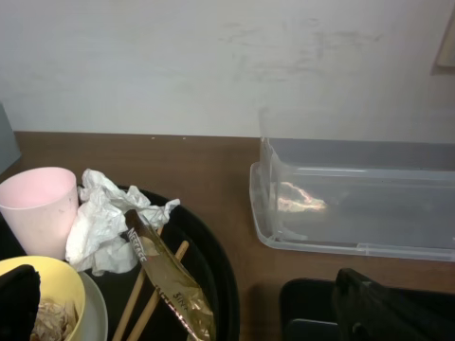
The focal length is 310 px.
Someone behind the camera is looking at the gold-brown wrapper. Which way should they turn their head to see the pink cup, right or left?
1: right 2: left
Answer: 2: left
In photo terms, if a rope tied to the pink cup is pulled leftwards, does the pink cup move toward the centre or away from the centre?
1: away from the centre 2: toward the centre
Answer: 1: away from the centre
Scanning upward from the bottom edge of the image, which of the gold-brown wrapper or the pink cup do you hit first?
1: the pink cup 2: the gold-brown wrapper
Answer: 2: the gold-brown wrapper
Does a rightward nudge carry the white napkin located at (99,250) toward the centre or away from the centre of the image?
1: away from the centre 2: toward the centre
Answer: 2: toward the centre
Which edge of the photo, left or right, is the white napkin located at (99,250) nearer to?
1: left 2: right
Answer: 1: left
